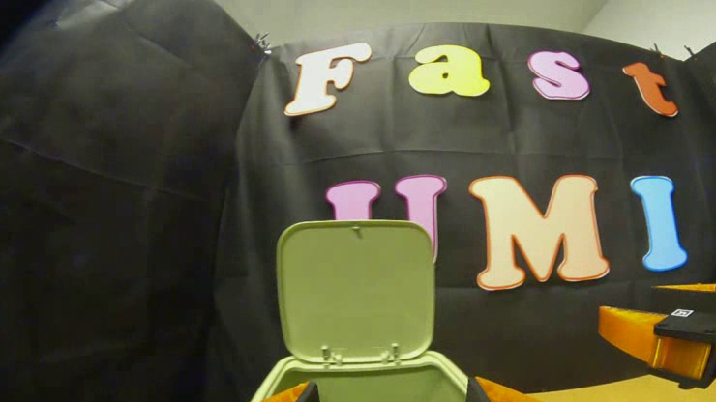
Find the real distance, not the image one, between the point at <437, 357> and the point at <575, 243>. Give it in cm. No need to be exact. 51 centimetres
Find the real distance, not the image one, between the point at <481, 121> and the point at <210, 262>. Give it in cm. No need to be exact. 89 centimetres
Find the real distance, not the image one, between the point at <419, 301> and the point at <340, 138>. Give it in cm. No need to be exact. 64 centimetres
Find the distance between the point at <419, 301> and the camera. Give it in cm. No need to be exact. 36 centimetres
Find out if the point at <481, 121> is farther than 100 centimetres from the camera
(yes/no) no
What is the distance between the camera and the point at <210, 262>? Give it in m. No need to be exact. 0.83 metres
